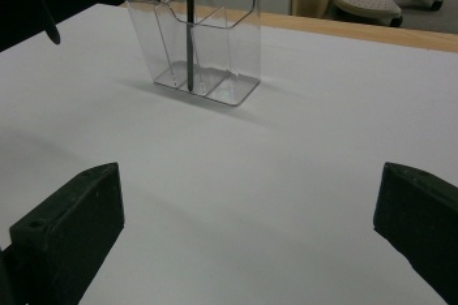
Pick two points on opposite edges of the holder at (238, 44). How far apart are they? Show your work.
Actual span ≈ 13.4 cm
Opposite edges: (142, 53), (260, 53)
Span in the image = 260 - 142 = 118 px
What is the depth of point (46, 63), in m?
0.430
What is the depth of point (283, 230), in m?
0.204
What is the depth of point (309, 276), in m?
0.180
